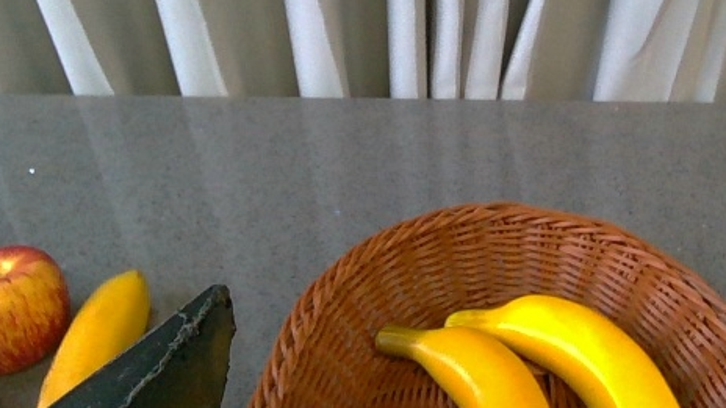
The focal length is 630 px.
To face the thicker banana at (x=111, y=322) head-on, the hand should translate 20.2 centimetres to the left and 19.3 centimetres down.
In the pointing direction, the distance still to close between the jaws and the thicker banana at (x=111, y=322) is 19.3 centimetres.
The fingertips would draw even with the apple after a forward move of 19.4 centimetres.
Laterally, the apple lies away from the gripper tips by 26.1 centimetres to the left.
